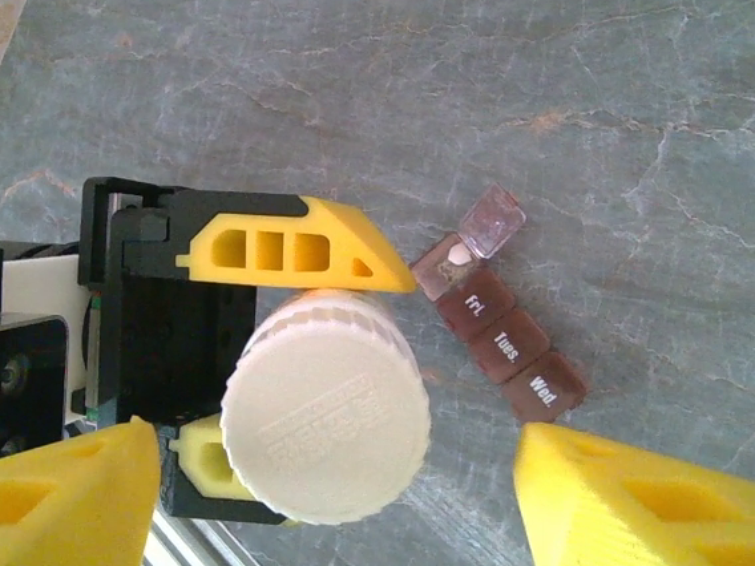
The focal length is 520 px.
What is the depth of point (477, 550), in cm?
30.3
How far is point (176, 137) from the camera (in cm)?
43.6
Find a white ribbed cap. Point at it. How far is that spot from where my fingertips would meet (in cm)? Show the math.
Where the fingertips would meet: at (337, 447), depth ≈ 9.3 cm
White ribbed cap: at (324, 421), depth ≈ 9.8 cm
Ahead = object depth - fingertip depth = 9.8 - 9.3 = 0.5 cm
Right of the fingertips ≈ -0.2 cm
Down from the fingertips ≈ -0.3 cm
Distance = √(ahead² + right² + down²) = √(0.5² + (-0.2)² + (-0.3)²) = 0.6 cm
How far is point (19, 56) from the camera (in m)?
0.55
